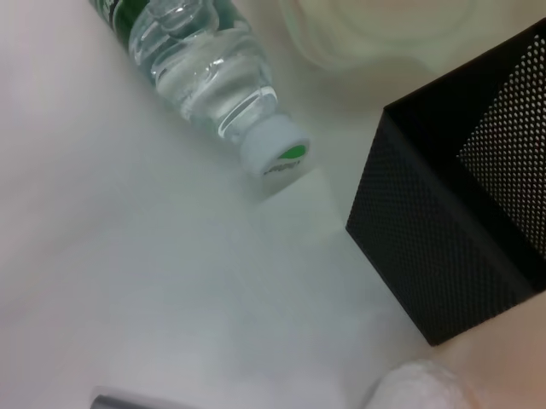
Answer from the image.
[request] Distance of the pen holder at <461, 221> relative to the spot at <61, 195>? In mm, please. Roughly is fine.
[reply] ~206 mm
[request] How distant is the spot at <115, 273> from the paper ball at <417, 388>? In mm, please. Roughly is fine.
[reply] ~150 mm
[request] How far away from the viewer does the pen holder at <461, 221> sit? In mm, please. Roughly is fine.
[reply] ~156 mm
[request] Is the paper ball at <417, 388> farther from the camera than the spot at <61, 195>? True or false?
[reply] false
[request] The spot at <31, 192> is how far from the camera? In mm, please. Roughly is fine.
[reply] ~275 mm
